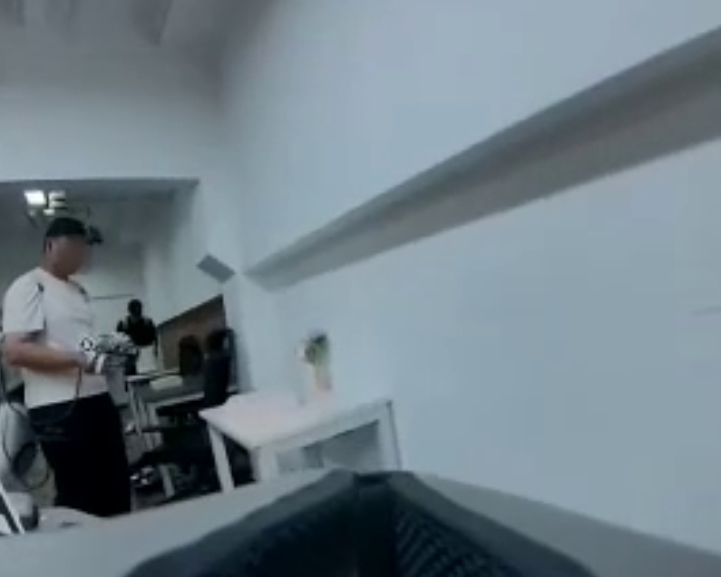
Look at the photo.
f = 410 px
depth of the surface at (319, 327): 214 cm.
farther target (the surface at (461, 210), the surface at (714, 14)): The surface at (461, 210).
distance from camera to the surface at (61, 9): 213 cm.
